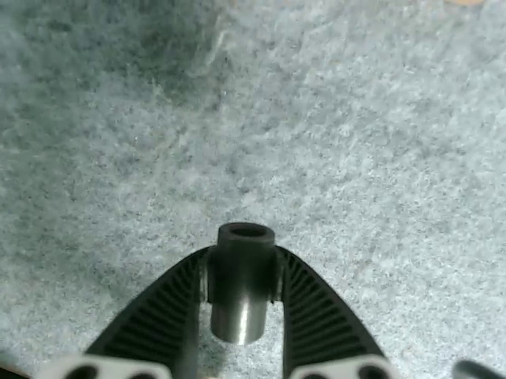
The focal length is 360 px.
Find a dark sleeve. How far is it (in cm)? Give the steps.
Position in the image: (241, 278)
Endpoints: (241, 223), (241, 344)
Size in pixels = 344 − 223 = 121 px
Physical size ≈ 4.1 cm
Depth = focal length × physical size ÷ size in pixels = 360 × 4.1 ÷ 121 = 12.2 cm
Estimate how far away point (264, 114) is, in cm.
21.1
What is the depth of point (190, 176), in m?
0.216
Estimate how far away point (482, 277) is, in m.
0.234
